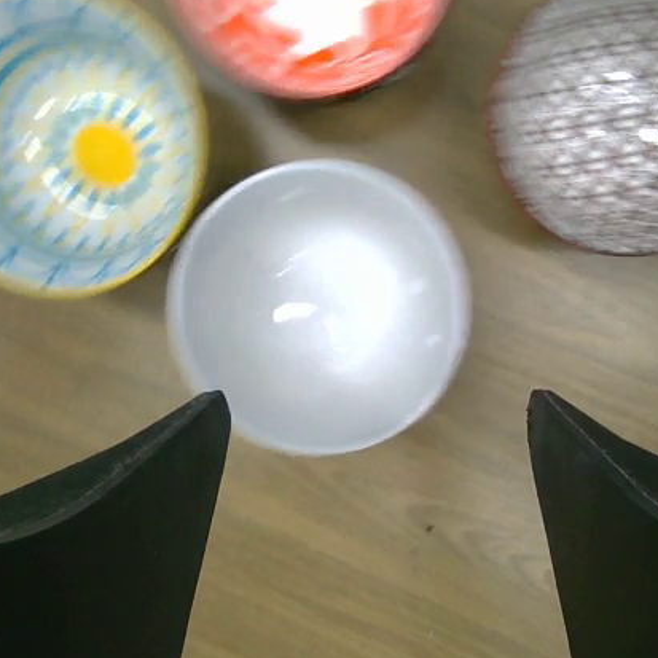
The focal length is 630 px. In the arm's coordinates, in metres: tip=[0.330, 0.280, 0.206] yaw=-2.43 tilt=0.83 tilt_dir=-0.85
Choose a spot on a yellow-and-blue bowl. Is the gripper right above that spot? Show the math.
Yellow-and-blue bowl: pixel (54, 142)
Where the gripper would land: (393, 355)
Offset right in the image ≈ -0.160 m
Offset up in the image ≈ 0.102 m
Image right, in the arm's axes = (cos(yaw), sin(yaw)) = (cos(-2.43), sin(-2.43)) = (-0.757, -0.653)
Image up, in the arm's axes = (-sin(yaw), cos(yaw)) = (0.653, -0.757)
Move = offset right · image right + offset up · image up = -0.160 · (-0.757, -0.653) + 0.102 · (0.653, -0.757) = (0.188, 0.027) m
Target = tip + move = (0.330, 0.280) + (0.188, 0.027) = (0.518, 0.307) m
Distance to move = √(0.188² + 0.027²) = 0.190 m
Lined up (within 0.02 m)? 0.190 ≥ 0.02, so no
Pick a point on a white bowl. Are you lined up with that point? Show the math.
White bowl: pixel (321, 293)
Where the gripper would land: (393, 355)
Offset right in the image ≈ -0.036 m
Offset up in the image ≈ 0.029 m
Image right, in the arm's axes = (cos(yaw), sin(yaw)) = (cos(-2.43), sin(-2.43)) = (-0.757, -0.653)
Image up, in the arm's axes = (-sin(yaw), cos(yaw)) = (0.653, -0.757)
Move = offset right · image right + offset up · image up = -0.036 · (-0.757, -0.653) + 0.029 · (0.653, -0.757) = (0.046, 0.002) m
Target = tip + move = (0.330, 0.280) + (0.046, 0.002) = (0.376, 0.282) m
Distance to move = √(0.046² + 0.002²) = 0.046 m
Lined up (within 0.02 m)? 0.046 ≥ 0.02, so no
